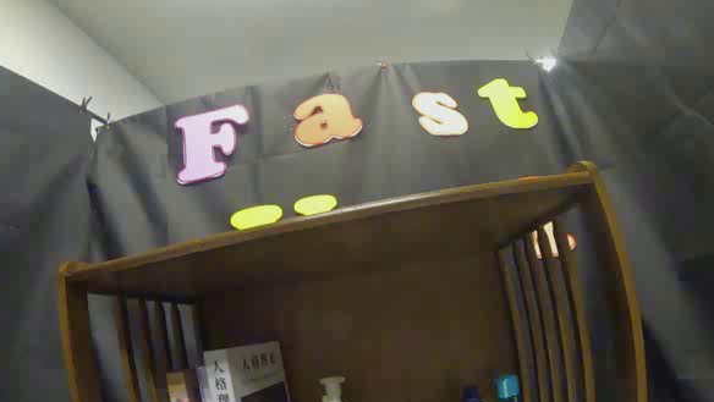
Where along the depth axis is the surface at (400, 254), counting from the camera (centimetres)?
54.1 cm
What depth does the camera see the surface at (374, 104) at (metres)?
1.434 m
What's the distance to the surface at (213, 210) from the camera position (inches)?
48.3 in
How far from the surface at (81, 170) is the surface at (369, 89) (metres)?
1.087 m
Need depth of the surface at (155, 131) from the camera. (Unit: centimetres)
136.6 cm
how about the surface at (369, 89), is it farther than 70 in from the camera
no
